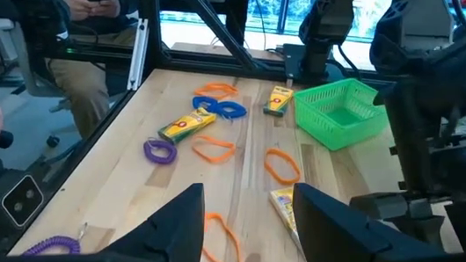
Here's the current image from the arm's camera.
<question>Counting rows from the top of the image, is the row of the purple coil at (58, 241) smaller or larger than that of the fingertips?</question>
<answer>larger</answer>
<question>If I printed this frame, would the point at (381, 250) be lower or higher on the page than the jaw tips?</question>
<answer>lower</answer>
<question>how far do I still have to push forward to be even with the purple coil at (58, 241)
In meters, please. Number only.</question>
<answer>0.146</answer>
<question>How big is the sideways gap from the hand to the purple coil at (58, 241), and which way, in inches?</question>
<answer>left: 7.4</answer>
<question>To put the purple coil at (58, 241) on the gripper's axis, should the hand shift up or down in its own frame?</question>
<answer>down</answer>
